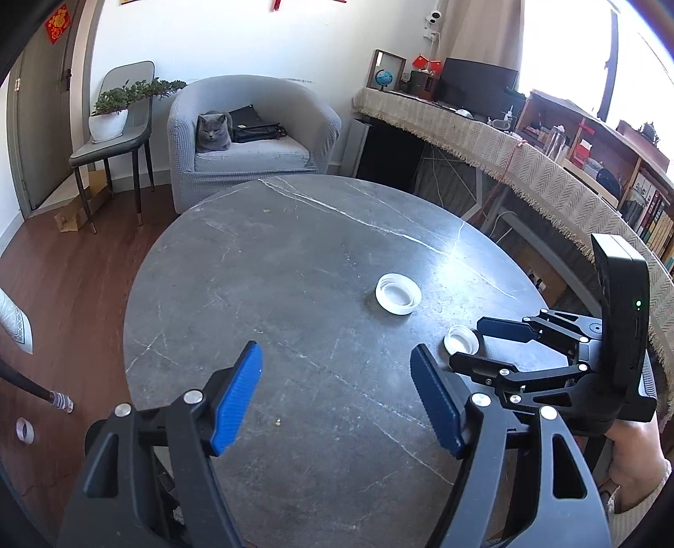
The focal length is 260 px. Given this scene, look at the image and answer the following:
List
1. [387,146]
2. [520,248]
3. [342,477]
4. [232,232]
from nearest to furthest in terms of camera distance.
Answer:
[342,477]
[232,232]
[520,248]
[387,146]

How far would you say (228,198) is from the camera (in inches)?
11.53

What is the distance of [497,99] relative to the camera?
92.2cm

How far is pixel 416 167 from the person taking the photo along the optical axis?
1612 millimetres

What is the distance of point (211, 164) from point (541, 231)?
137.0cm

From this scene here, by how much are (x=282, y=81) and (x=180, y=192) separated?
0.834 meters

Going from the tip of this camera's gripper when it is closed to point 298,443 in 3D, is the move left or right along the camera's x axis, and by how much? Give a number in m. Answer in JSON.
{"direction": "left", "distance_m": 0.020}

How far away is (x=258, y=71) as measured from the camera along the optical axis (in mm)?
1075

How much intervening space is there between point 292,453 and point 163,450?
7.5cm

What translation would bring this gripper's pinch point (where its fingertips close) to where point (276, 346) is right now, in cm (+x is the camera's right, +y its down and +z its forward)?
(-3.9, 1.0, 3.7)

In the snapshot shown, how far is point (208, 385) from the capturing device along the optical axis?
8.0 centimetres

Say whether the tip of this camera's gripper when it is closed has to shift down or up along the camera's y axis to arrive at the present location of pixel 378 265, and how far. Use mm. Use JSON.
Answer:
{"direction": "up", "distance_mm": 48}

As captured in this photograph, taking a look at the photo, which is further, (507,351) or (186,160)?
(186,160)

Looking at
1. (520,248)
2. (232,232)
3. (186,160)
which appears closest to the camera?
(232,232)

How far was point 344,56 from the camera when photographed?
1.160 meters

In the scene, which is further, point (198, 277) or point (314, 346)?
point (198, 277)

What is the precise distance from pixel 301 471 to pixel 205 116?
1026 millimetres

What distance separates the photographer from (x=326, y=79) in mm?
1254

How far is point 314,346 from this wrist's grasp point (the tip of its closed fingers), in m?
0.047

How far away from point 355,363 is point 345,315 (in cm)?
4.3

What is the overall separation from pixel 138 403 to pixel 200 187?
0.979m

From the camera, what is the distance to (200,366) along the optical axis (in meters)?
0.142

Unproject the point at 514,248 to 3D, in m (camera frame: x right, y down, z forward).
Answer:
(0.843, -0.144, 0.994)

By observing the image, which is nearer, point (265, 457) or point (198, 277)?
point (265, 457)

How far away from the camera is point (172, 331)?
0.154m

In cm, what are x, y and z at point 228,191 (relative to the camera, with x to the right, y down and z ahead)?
(-13.9, -11.5, 30.6)

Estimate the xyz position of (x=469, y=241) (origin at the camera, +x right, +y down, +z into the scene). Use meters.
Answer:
(0.204, -0.057, 0.351)
